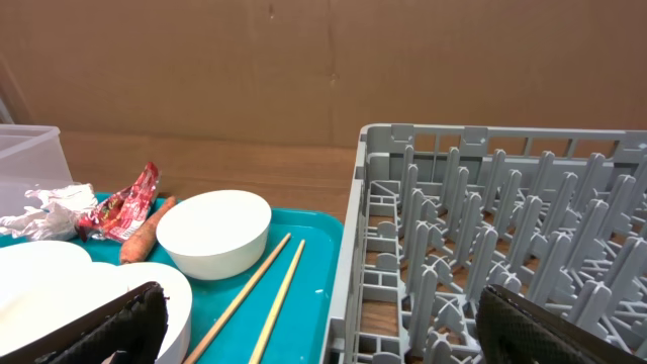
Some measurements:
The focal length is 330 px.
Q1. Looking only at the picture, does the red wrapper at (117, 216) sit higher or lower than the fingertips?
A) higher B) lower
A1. A) higher

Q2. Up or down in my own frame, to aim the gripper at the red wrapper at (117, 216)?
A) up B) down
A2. B) down

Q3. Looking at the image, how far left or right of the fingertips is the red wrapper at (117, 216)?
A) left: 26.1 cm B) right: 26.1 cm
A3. A) left: 26.1 cm

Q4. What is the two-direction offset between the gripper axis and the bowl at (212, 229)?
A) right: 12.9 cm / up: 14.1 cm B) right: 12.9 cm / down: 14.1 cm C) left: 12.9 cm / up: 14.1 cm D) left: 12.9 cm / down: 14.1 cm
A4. D) left: 12.9 cm / down: 14.1 cm

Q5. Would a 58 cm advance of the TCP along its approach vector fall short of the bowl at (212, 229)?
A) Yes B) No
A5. B) No

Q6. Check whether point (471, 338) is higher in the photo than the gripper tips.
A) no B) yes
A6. A) no

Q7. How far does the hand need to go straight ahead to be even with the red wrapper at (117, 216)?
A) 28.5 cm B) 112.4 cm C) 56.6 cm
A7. A) 28.5 cm

